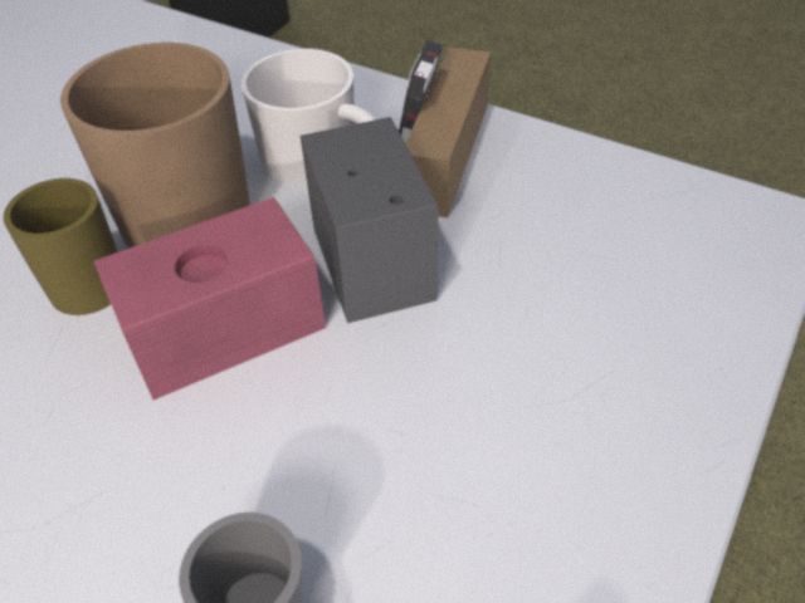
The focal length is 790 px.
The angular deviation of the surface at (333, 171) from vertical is 90 deg.
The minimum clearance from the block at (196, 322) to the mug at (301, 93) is 3 inches.
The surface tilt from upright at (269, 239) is 90 deg.
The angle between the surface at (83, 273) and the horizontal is 88 deg.
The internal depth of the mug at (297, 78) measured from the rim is 2 inches.
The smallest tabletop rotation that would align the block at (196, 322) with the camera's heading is 63 deg.
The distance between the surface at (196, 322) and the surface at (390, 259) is 4 inches.
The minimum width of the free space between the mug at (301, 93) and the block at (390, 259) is 1 inch.
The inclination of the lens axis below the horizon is 48 deg.
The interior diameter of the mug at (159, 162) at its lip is 3 inches.
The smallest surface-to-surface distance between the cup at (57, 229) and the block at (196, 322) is 1 inch.
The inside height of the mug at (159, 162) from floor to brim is 4 inches.
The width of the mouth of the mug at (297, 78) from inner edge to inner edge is 3 inches.
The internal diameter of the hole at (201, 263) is 1 inch.
